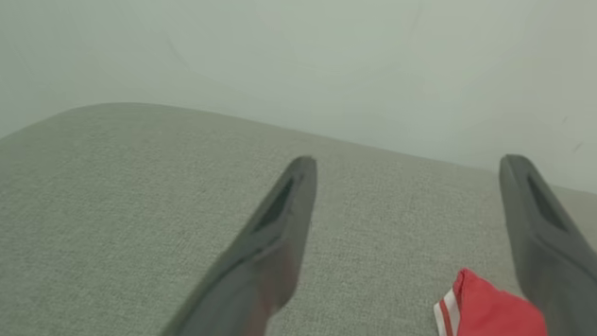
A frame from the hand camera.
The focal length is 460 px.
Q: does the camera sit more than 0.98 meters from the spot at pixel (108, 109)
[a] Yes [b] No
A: [b] No
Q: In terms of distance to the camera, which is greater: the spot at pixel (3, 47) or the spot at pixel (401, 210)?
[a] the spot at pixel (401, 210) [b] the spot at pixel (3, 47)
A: [b] the spot at pixel (3, 47)
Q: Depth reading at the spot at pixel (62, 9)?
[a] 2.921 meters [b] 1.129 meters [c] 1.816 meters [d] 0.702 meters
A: [d] 0.702 meters
